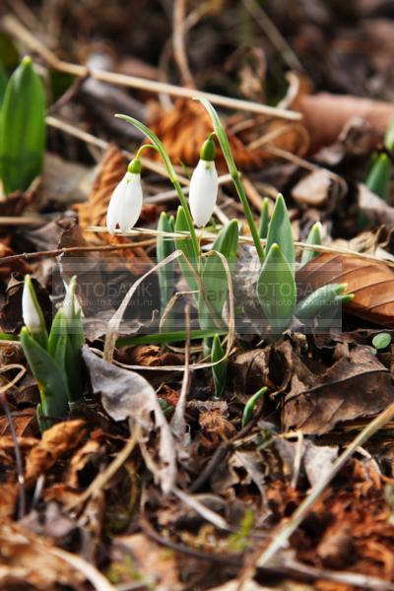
The range from the camera to the narrow green leaf at x=169, y=337 is 32.1 centimeters.
Along the camera's viewing axis, the white snowdrop flower at x=204, y=185 is 29.7 centimeters out.
Of the surface at x=346, y=217 and the surface at x=295, y=473, the one in front from the camera's view is the surface at x=295, y=473.
The dry stick at x=184, y=389 appears at a camera distance of 30.0 centimeters.
The z-distance from the camera to the cluster of green leaves at x=55, y=357 is 29.8 centimeters.
